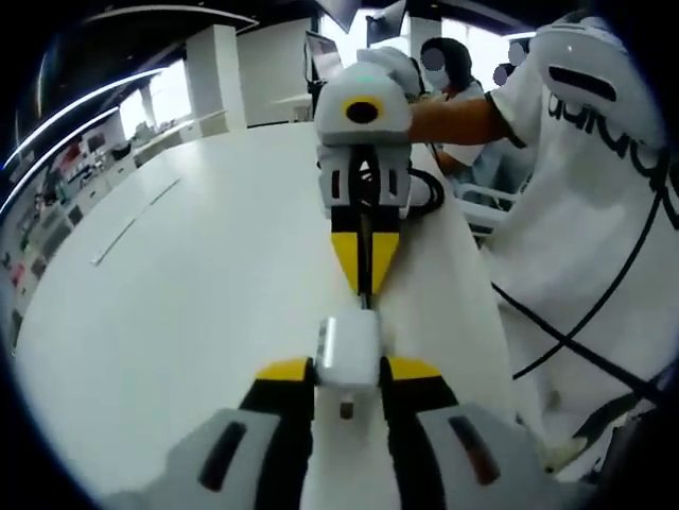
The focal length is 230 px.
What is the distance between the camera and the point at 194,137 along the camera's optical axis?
2.351m

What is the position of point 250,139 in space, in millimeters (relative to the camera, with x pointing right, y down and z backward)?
(-277, -339, -556)

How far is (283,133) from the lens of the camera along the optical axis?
56.7 cm

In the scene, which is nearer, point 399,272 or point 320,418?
point 320,418

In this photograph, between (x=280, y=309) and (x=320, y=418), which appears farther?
(x=280, y=309)

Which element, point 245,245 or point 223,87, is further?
point 223,87

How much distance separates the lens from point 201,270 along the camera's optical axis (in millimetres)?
187

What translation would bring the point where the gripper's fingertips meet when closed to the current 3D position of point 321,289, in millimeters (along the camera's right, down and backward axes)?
(-15, -24, -47)

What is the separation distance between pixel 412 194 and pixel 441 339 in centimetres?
19.7

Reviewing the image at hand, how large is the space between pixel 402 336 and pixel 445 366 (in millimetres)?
36

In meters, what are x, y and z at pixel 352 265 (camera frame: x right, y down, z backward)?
(0.006, 0.008, -0.169)

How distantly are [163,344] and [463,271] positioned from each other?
10.49 inches

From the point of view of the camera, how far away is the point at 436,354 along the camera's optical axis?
0.128 meters

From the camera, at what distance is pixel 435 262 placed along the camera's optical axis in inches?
7.37

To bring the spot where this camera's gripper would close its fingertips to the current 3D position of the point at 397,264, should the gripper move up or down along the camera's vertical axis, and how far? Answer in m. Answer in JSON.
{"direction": "up", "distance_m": 0.042}

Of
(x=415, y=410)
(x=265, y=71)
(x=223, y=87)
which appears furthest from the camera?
(x=265, y=71)

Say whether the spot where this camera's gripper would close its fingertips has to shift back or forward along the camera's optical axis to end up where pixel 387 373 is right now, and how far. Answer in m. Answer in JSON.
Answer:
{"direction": "back", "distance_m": 0.033}

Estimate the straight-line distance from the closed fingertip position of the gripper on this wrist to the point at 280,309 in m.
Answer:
0.057

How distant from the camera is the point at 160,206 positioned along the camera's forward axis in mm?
300

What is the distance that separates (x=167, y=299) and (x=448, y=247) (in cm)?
27.9

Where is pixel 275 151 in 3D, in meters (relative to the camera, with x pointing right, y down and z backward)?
(-0.151, -0.224, -0.434)

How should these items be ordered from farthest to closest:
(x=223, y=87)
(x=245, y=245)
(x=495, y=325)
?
1. (x=223, y=87)
2. (x=245, y=245)
3. (x=495, y=325)

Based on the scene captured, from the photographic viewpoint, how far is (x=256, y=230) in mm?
229

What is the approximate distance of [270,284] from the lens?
6.90 inches

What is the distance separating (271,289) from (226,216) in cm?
14.6

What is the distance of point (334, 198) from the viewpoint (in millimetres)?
179

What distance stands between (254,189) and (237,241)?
120mm
